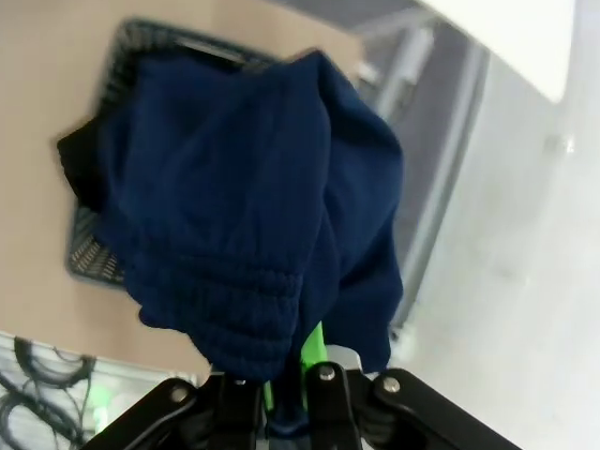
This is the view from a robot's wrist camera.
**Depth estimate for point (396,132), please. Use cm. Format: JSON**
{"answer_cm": 163.8}

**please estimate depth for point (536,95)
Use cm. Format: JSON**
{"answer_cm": 136.2}

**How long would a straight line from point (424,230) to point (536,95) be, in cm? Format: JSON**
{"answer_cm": 81.7}

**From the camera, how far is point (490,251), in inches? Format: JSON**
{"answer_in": 57.2}

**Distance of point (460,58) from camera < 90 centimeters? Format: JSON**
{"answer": false}

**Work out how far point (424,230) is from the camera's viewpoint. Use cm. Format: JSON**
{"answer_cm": 179.7}

